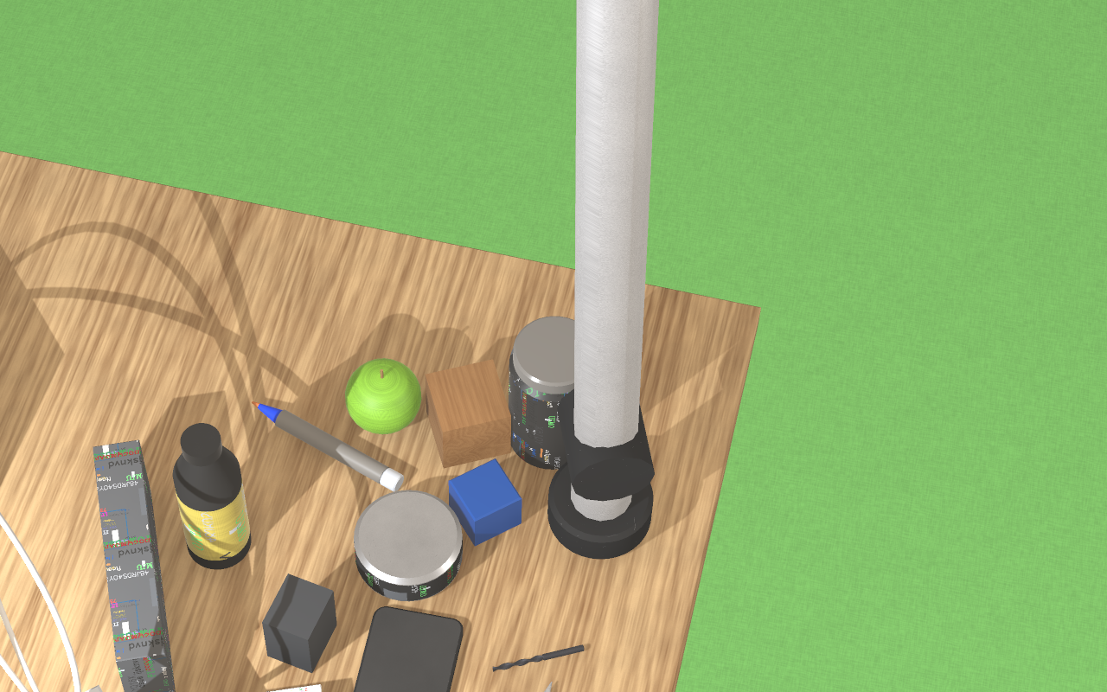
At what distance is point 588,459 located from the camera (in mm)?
1822

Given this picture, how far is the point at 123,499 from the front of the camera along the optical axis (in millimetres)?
1857

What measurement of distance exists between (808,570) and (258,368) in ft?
3.062

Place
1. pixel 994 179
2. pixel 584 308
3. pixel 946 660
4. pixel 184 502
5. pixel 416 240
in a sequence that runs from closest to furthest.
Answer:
pixel 584 308
pixel 184 502
pixel 416 240
pixel 946 660
pixel 994 179

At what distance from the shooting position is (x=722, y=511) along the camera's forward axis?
2.794 m

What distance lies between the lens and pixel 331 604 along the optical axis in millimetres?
1859

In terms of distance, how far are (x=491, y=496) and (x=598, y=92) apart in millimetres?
522

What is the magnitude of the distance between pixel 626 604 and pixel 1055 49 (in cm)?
153.0

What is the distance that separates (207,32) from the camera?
317.0 centimetres

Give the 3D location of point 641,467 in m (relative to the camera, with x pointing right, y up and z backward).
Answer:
(0.066, -0.092, -1.834)

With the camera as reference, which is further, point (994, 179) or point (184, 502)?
point (994, 179)

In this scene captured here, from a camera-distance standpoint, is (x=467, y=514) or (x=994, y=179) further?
(x=994, y=179)

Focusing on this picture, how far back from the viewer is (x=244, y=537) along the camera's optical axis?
1.907m

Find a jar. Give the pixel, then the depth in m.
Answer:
[540,389], 1.881 m

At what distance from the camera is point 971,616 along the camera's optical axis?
2.728 m

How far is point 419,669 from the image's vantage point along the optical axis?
1.869 meters

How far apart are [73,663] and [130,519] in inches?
8.74

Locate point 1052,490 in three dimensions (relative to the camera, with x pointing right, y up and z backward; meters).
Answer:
(0.578, -0.167, -2.821)
